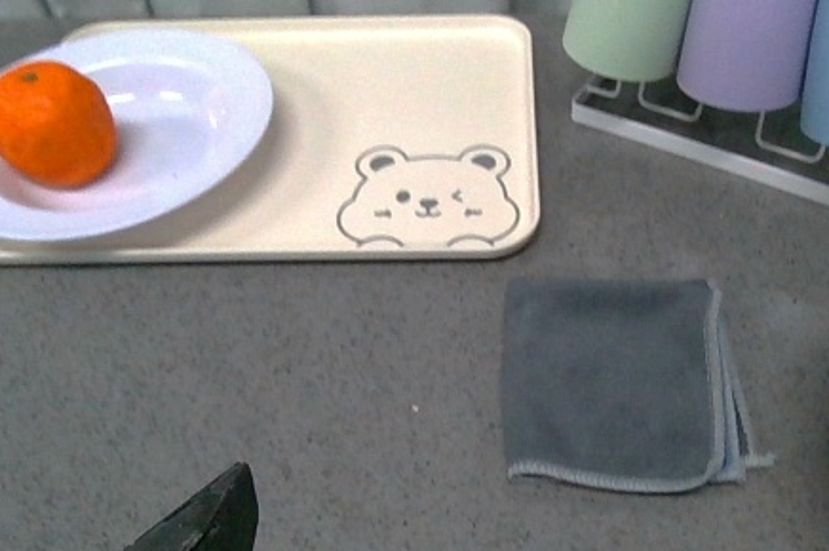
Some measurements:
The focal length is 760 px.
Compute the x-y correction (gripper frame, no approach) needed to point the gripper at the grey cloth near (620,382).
0.06 metres right and 0.17 metres down
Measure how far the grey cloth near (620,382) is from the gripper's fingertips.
about 0.32 metres
